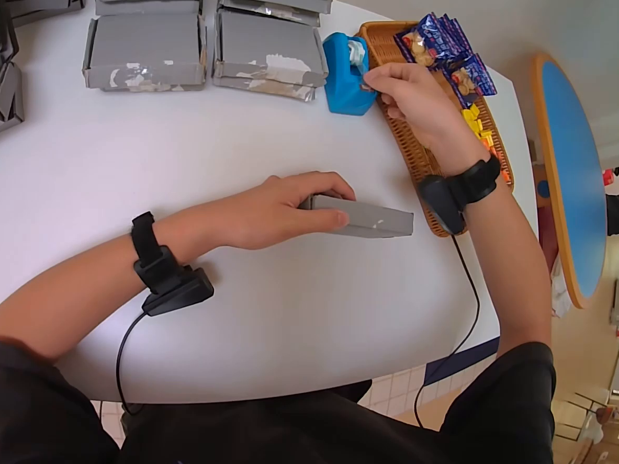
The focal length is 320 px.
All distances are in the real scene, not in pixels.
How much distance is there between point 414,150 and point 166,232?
354 millimetres

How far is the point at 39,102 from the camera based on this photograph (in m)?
0.261

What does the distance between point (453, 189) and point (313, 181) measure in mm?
155

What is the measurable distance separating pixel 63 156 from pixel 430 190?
0.405 m

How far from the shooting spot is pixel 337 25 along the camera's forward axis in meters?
0.441

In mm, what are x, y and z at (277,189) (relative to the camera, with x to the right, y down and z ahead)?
(-29, -39, 297)

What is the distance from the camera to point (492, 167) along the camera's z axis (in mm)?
303

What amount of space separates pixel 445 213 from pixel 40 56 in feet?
1.758

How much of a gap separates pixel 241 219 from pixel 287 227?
0.040 m

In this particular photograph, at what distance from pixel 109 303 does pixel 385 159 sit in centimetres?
39.4

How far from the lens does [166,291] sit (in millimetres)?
278

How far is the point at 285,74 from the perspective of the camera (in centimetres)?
34.1

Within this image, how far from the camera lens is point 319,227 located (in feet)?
0.954

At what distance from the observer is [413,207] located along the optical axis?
46.4 cm

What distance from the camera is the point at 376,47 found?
0.457 m

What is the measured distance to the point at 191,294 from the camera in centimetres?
29.3

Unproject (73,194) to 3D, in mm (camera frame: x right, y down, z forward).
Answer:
(-255, -39, 282)

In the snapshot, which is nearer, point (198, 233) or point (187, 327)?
point (198, 233)

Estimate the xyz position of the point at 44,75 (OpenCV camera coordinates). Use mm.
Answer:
(-318, -197, 263)
